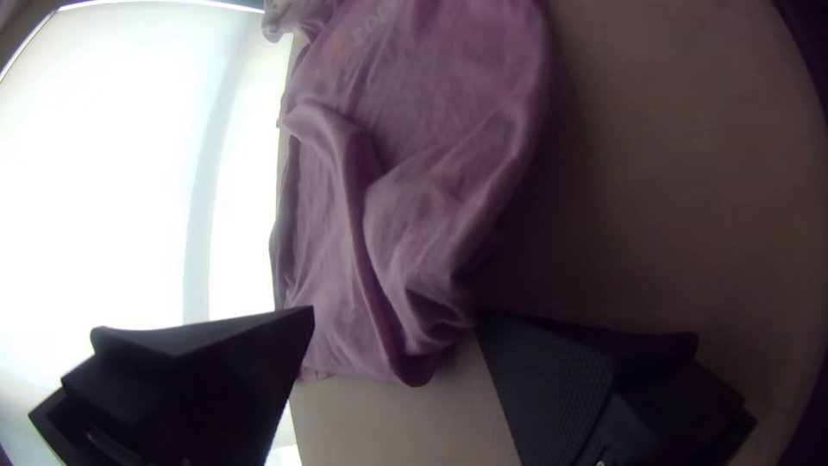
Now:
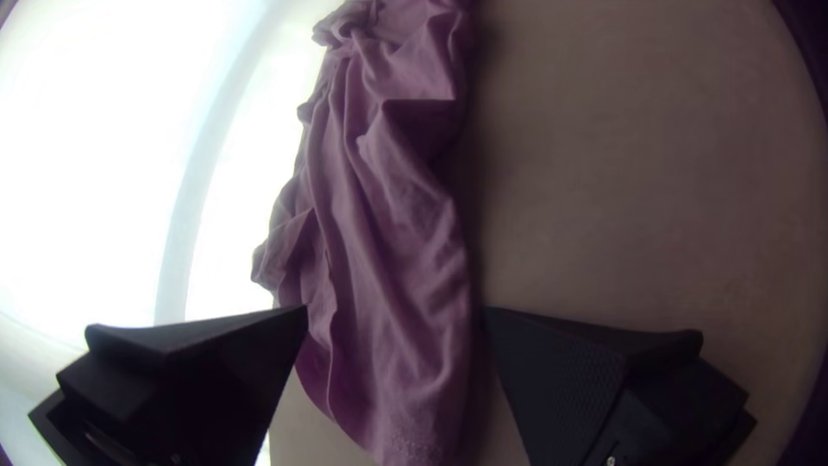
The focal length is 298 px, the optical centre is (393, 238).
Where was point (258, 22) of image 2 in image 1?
[224, 84]
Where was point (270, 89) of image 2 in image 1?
[249, 148]
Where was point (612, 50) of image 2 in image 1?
[452, 123]
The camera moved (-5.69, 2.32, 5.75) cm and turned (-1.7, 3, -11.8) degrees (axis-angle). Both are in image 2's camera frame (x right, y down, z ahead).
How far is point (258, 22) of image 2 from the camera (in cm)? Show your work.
Match in image 1: (224, 84)
Lens distortion: too large to triangulate
Depth ≈ 57.5 cm
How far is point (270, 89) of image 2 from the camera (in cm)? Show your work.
Match in image 1: (249, 148)
Lens distortion: too large to triangulate
Depth ≈ 57.6 cm
